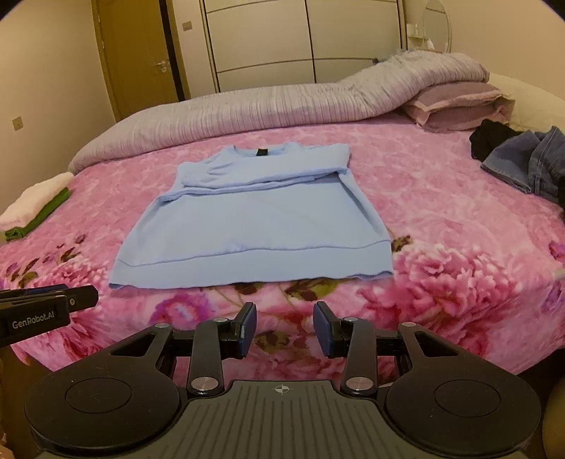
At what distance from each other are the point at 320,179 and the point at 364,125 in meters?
0.479

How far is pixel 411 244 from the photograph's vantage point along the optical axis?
34.8 cm

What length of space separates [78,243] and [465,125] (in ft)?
4.213

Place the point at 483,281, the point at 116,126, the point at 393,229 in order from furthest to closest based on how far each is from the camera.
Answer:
the point at 116,126
the point at 393,229
the point at 483,281

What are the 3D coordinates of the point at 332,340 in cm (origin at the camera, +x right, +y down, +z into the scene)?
(2.0, 3.4, 9.2)

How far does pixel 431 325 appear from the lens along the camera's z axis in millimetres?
272

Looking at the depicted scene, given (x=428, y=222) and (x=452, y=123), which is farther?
(x=452, y=123)

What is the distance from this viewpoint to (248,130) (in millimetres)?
900

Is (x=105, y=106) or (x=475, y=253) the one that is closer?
(x=475, y=253)

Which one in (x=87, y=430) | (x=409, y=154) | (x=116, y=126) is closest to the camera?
(x=87, y=430)

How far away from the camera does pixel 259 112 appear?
0.866m

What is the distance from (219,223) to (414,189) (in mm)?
380

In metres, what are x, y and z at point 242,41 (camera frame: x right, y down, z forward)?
(-0.299, -1.716, 1.678)

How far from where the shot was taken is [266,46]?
67.37 inches

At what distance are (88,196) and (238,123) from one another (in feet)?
1.944

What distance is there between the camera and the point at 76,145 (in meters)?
1.582

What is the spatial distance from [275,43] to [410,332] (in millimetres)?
2361

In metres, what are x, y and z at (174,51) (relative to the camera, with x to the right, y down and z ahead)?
(-0.889, -1.677, 1.649)

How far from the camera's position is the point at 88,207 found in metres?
0.635

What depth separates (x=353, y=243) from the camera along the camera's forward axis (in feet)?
1.159

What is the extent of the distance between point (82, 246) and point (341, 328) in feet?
1.911

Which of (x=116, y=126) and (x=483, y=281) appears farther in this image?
(x=116, y=126)

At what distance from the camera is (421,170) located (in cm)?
54.6
